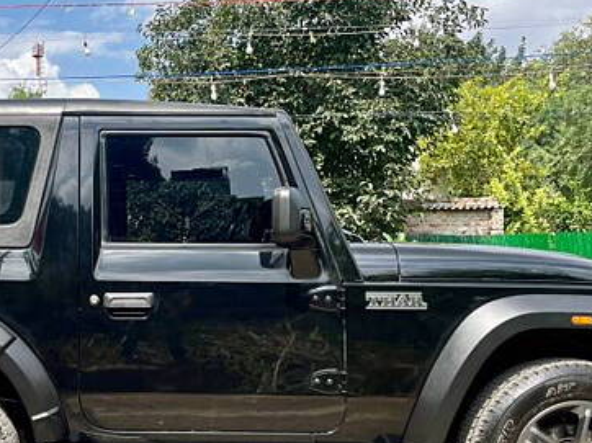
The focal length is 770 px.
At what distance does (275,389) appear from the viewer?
348 centimetres

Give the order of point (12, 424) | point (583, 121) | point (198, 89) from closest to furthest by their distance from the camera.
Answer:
1. point (12, 424)
2. point (198, 89)
3. point (583, 121)

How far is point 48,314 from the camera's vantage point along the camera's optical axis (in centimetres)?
336

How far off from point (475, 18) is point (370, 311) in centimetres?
1449

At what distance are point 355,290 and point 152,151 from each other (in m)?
1.15

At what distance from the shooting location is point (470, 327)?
11.8 ft

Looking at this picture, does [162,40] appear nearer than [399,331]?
No

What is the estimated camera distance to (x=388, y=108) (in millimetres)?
15721

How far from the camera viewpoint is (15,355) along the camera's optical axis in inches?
130

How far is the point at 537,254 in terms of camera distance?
3.89 m

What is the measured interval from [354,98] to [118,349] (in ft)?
42.3

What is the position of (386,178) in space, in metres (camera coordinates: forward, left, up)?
(16.19, -1.85, 0.88)

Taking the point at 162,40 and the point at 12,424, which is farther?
the point at 162,40

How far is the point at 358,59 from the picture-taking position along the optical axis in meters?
16.2

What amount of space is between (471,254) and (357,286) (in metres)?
0.63

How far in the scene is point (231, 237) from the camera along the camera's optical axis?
3553 mm

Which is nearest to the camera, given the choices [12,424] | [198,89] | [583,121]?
[12,424]

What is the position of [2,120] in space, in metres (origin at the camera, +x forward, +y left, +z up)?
(3.49, 1.38, 0.48)

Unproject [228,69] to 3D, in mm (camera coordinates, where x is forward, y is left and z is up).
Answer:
(16527, 1474, 3298)

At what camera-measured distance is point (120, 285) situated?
3.39 m

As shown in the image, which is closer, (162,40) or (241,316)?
(241,316)

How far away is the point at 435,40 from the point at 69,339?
48.6ft

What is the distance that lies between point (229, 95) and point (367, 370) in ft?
44.8
